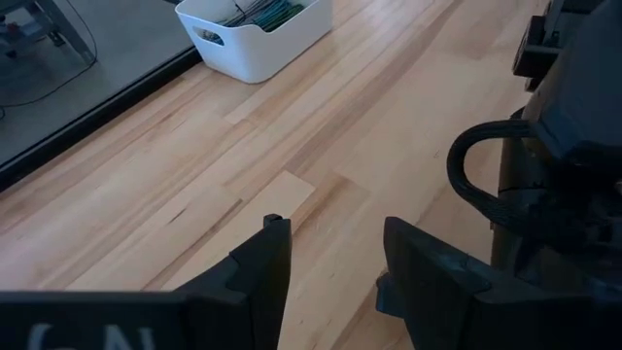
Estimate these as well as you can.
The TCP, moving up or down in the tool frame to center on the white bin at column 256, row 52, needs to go 6.9 cm up.
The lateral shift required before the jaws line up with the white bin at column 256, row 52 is 8.2 cm to the left.
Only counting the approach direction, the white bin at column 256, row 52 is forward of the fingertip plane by 32.2 cm.
